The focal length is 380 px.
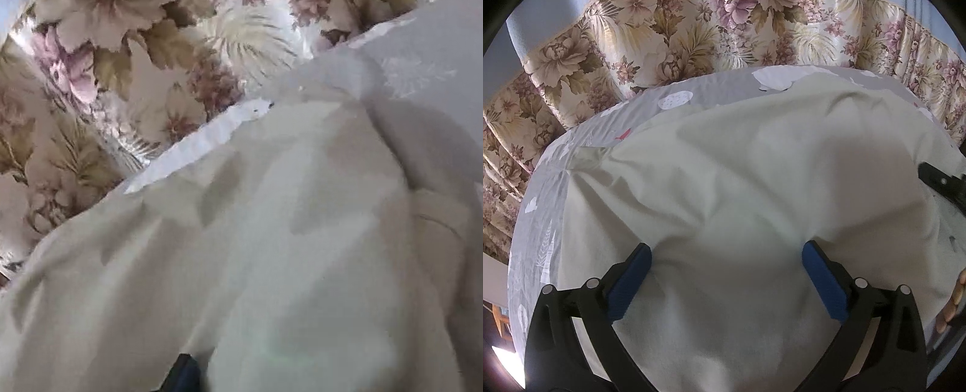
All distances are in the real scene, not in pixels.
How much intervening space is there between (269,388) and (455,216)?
10.9 centimetres

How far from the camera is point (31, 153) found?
0.49 meters

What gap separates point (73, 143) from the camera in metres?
0.53

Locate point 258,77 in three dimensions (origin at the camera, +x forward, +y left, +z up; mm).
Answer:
(482, -20, 153)

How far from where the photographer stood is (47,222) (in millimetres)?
494

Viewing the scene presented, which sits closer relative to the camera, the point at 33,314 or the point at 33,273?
the point at 33,314

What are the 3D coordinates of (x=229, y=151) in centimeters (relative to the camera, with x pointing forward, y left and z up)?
(21.1, 0.7, 2.5)

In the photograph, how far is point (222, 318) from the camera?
0.14 metres

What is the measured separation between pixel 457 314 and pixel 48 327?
0.609 ft

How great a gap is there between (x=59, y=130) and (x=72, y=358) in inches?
17.58

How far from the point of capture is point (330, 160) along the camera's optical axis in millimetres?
154

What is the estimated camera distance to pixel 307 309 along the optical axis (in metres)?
0.10

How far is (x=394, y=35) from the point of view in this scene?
0.32 metres

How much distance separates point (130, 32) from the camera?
42.2 cm

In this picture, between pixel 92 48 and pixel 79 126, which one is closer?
pixel 92 48

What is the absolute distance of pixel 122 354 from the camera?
0.459 feet

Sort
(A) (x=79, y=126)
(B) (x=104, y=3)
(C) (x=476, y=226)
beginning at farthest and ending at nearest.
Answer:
(A) (x=79, y=126) → (B) (x=104, y=3) → (C) (x=476, y=226)

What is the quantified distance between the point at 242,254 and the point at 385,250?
0.06m

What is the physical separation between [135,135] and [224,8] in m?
0.19

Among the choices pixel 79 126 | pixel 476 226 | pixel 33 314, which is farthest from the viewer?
pixel 79 126

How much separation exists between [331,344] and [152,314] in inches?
3.41

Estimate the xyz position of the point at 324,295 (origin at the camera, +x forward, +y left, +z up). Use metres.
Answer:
(0.100, -0.022, -0.027)

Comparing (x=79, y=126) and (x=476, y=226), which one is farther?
(x=79, y=126)
